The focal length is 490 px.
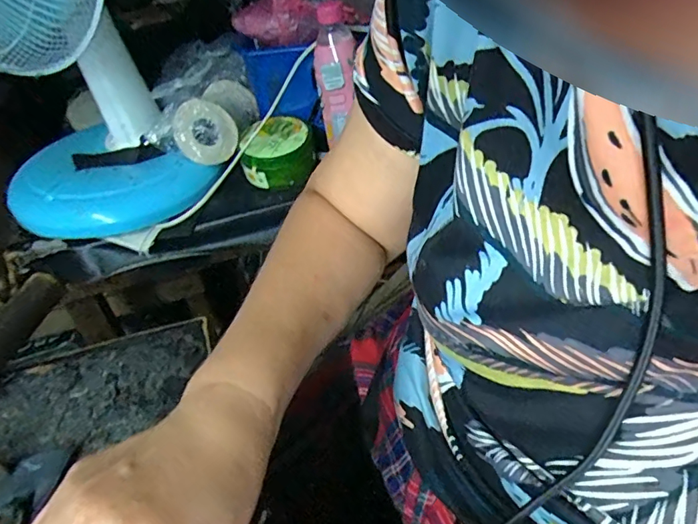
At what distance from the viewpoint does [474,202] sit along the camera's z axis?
0.227 metres

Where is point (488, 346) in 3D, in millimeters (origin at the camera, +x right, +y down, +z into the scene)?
(68, 41, 241)

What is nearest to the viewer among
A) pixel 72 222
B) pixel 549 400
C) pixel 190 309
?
pixel 549 400

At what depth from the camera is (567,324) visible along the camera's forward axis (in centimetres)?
20.9

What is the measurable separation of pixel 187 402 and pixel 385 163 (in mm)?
177

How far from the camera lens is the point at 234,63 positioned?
28.00 inches

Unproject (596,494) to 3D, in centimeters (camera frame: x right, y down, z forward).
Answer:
(10.9, 10.3, 21.7)

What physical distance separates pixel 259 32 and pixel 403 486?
610 millimetres

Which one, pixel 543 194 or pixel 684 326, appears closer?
pixel 684 326

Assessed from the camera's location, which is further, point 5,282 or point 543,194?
point 5,282

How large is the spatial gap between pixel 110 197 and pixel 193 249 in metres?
0.121

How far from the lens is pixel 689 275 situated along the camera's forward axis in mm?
165

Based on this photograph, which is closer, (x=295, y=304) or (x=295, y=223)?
(x=295, y=304)

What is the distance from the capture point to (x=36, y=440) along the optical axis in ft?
1.022

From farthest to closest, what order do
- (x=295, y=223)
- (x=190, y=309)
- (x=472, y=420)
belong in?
(x=190, y=309) → (x=295, y=223) → (x=472, y=420)

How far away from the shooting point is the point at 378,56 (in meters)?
0.265

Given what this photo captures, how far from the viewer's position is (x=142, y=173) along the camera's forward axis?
2.160 feet

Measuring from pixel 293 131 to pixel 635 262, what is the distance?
549 mm

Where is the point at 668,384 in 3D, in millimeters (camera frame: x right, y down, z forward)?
(125, 48, 193)

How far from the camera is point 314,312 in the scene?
306 mm

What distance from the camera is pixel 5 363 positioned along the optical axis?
0.351 meters

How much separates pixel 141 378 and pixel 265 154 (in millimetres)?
381

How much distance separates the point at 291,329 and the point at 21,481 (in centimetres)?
18.0
